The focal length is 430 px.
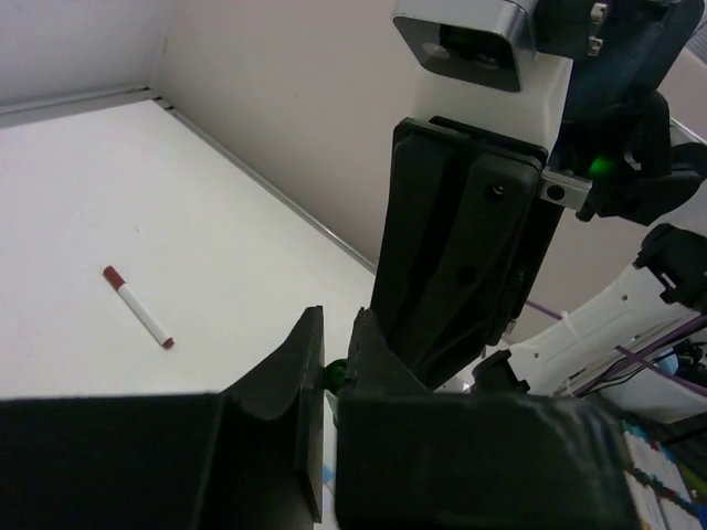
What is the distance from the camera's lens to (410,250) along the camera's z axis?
0.576 feet

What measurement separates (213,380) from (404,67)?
0.573 m

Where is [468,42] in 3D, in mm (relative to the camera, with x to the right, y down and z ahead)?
(35, -69, 134)

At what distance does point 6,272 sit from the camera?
0.445 meters

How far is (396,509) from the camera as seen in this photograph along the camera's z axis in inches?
1.13

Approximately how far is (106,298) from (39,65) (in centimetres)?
41.0

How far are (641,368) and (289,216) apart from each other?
2.323 ft

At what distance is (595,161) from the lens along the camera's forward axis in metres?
0.233

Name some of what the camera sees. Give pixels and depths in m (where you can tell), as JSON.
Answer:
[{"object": "cap", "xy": [330, 375]}, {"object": "red-capped pen", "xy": [138, 306], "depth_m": 0.496}]

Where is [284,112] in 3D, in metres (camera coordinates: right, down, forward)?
(-0.141, -0.294, 0.828)

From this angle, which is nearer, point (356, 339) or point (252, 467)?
point (252, 467)

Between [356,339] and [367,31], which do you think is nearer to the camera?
[356,339]

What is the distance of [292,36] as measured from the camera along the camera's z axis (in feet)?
2.476

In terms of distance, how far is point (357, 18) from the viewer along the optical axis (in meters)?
0.709

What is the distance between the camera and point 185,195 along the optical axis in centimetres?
67.4

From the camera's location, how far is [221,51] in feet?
2.641

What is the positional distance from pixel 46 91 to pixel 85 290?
0.403m

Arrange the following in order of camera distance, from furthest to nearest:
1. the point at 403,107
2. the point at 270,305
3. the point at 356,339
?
1. the point at 403,107
2. the point at 270,305
3. the point at 356,339
